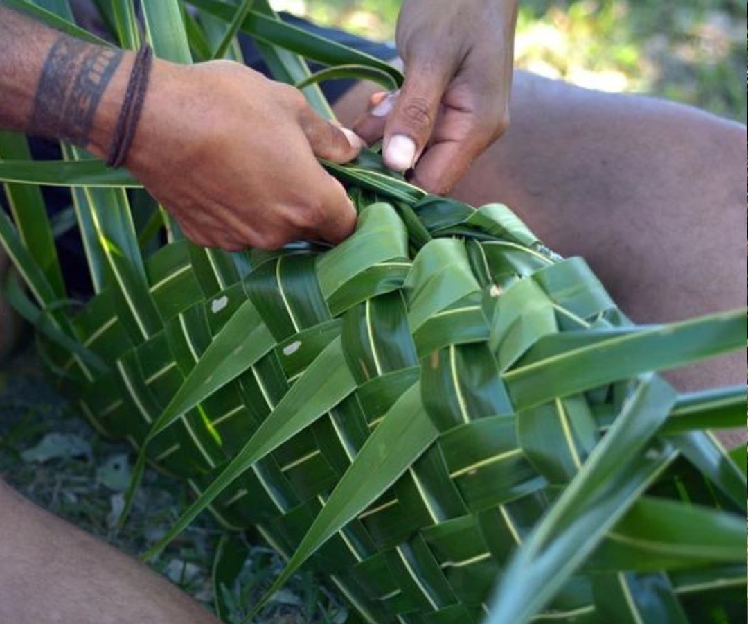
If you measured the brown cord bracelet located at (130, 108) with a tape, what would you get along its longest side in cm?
Somewhere around 6.7 centimetres.
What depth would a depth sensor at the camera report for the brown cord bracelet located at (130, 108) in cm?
It's about 99.3 centimetres away.
